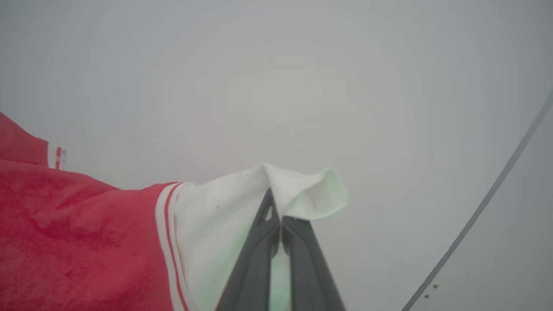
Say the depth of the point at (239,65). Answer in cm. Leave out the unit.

33.5

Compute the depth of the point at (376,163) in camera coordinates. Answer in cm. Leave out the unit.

35.5

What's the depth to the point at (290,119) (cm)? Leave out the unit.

34.9

